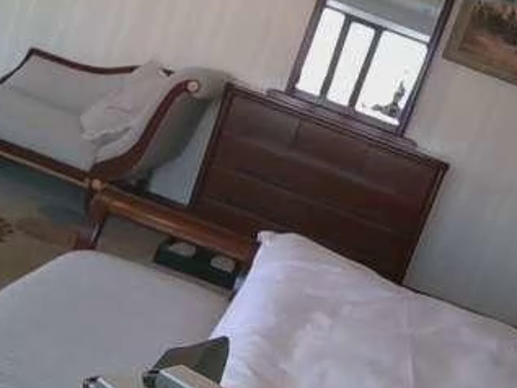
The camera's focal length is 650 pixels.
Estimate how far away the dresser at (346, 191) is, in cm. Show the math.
Real span ≈ 113.1 cm
Edge pixels: (208, 146), (425, 218)
Apparent span = √((425 − 208)² + (218 − 146)²) = 229 px
Depth = focal length × real span ÷ apparent span = 650 × 113.1 ÷ 229 = 321.0 cm
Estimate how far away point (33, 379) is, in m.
1.041
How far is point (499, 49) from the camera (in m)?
3.511
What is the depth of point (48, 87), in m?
3.480
